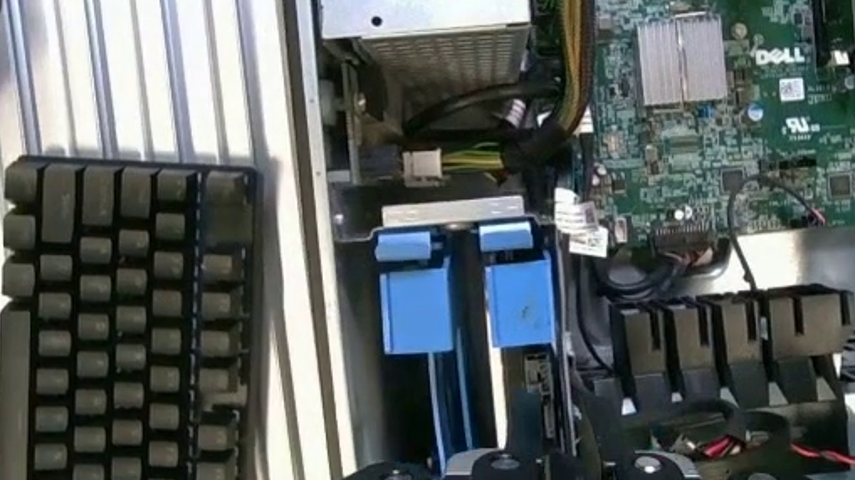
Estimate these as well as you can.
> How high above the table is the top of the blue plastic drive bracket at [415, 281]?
16.2 centimetres
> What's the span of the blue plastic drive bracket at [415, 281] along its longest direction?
3.8 centimetres
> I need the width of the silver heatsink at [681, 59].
4.3 centimetres
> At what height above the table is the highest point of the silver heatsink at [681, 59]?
2.5 centimetres
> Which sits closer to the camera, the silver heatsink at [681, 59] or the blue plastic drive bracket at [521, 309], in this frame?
the blue plastic drive bracket
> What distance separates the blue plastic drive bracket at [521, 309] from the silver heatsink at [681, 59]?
19.0 centimetres
